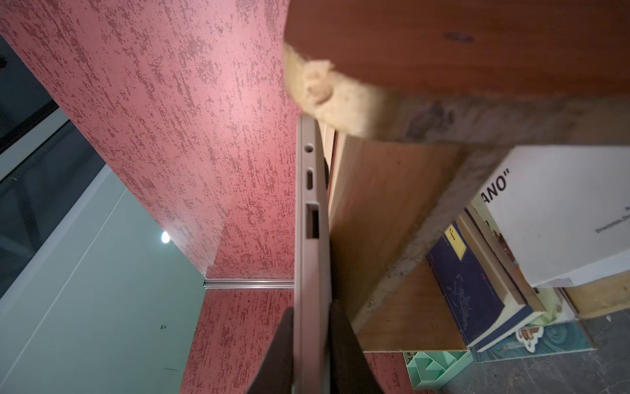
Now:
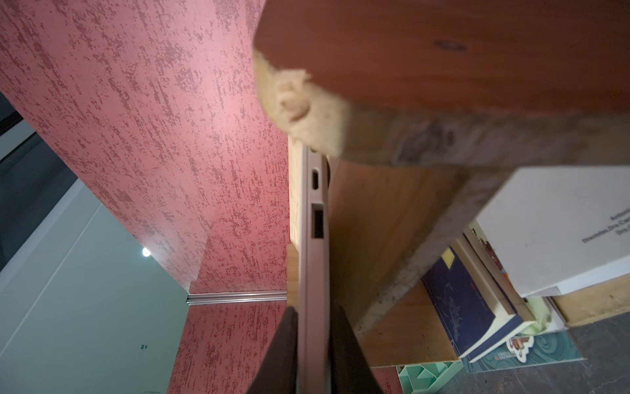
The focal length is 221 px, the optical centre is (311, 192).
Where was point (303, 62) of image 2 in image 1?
[327, 54]
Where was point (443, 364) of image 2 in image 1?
[452, 357]
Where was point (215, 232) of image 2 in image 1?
[231, 220]
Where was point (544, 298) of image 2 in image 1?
[556, 289]
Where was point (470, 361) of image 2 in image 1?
[478, 351]
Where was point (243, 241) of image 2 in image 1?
[257, 230]
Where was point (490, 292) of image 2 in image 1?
[500, 282]
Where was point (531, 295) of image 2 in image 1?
[541, 284]
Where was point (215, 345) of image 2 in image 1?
[230, 327]
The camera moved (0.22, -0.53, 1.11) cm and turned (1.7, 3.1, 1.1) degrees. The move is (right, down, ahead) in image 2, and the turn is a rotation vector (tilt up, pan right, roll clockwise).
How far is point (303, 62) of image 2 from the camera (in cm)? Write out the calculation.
Match in image 1: (327, 54)
Lens distortion: small, but non-square pixels can throw off triangulation
Depth ≈ 5.1 cm
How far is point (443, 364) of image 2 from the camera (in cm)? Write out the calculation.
Match in image 1: (452, 357)
Lens distortion: small, but non-square pixels can throw off triangulation
Depth ≈ 64.8 cm
